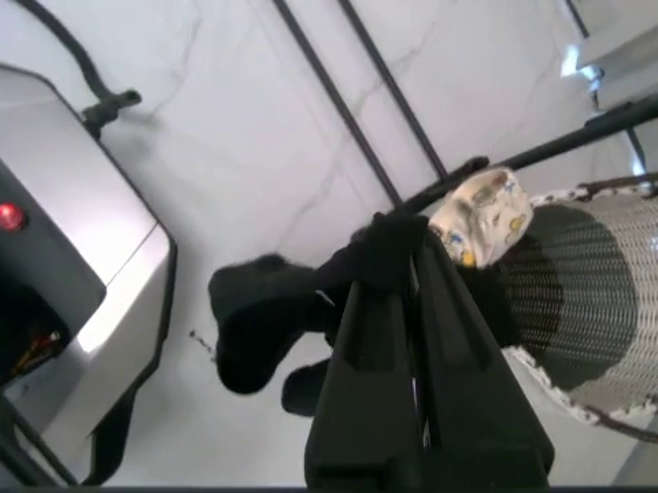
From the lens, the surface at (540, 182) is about 114cm away.
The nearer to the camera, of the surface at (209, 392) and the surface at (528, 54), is the surface at (209, 392).
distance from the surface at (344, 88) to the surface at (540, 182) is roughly 58cm
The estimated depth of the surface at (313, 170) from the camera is 91cm.
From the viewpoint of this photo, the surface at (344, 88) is 96cm away.
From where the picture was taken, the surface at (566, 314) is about 89cm away.
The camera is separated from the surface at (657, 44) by 106cm.
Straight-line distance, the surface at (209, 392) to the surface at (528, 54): 115cm.
